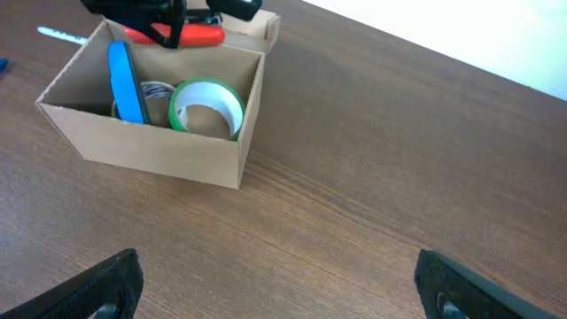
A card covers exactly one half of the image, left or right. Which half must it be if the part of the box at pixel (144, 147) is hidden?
left

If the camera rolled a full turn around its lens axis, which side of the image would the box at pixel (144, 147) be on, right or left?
left

